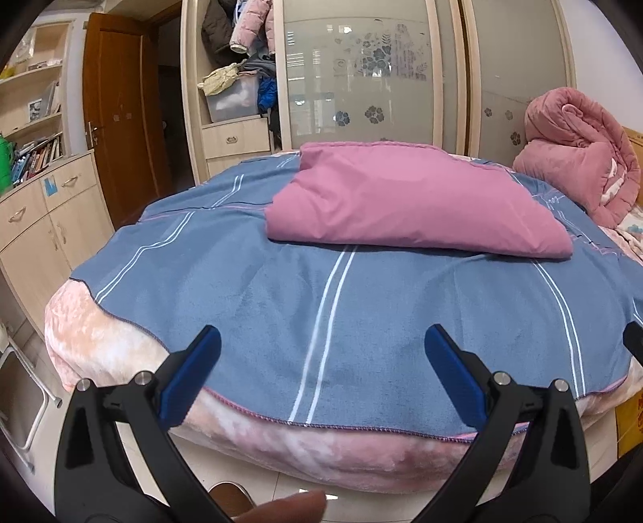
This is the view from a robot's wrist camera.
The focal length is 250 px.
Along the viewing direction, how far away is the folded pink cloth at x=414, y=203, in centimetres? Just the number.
30.2
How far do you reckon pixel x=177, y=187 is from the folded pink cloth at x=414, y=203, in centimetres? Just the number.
263.9
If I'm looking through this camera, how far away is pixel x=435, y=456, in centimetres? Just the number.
10.7
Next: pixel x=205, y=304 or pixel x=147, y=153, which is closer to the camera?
pixel x=205, y=304
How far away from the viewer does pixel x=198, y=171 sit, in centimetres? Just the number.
129.7
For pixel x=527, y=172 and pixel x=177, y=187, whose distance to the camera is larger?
pixel x=177, y=187
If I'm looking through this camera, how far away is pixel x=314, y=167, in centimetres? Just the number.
40.9
